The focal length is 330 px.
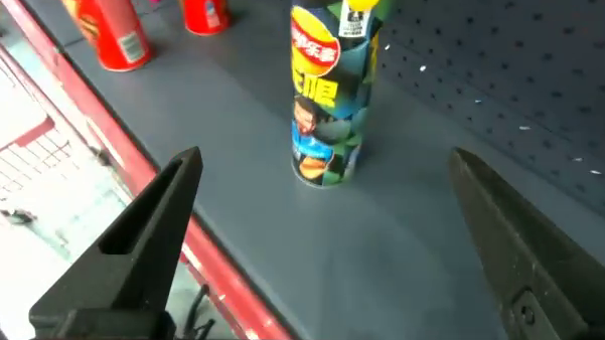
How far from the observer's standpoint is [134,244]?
8.8cm

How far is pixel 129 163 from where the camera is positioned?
353 millimetres

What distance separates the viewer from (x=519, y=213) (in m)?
0.10

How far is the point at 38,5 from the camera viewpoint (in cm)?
50.8

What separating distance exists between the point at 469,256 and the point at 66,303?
12.34 inches

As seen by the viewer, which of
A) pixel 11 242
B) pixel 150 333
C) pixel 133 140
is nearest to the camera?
pixel 150 333

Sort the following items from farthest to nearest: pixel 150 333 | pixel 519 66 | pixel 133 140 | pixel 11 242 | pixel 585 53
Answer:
1. pixel 11 242
2. pixel 133 140
3. pixel 519 66
4. pixel 585 53
5. pixel 150 333

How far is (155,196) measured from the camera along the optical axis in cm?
10.1

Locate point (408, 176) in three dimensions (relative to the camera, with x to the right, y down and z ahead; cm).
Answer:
(11.0, 0.7, 34.8)

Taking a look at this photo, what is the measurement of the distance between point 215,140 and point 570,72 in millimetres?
334

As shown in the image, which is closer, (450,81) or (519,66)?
(519,66)

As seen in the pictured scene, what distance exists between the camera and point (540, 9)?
0.28 m

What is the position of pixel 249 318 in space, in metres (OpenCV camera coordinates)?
(-0.043, 0.120, 0.268)

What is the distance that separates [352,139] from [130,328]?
23.7 cm

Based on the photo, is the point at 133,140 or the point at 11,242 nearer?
the point at 133,140

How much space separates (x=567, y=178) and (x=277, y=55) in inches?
14.16

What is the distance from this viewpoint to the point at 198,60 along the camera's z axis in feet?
1.45

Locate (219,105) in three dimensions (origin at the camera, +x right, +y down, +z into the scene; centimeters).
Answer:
(-9.8, -7.7, 39.4)

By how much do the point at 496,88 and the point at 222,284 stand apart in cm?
32.2

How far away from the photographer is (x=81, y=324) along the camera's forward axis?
64mm

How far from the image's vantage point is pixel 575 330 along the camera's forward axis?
6.7 cm

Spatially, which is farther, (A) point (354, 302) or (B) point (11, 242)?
(B) point (11, 242)

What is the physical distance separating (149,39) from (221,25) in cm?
10.3
